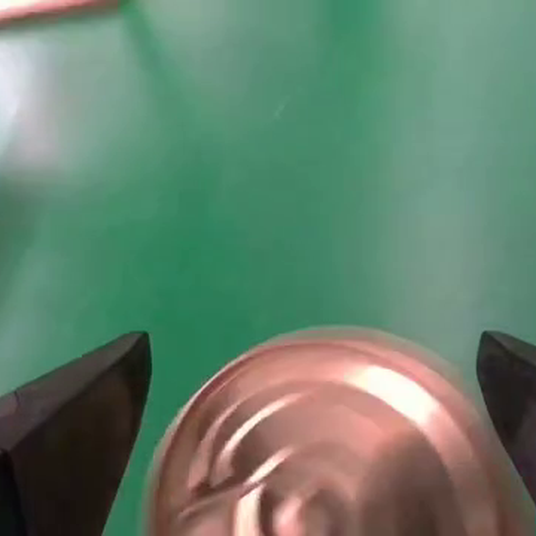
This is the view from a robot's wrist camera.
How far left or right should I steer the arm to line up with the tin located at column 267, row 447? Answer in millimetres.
Approximately 12mm left.

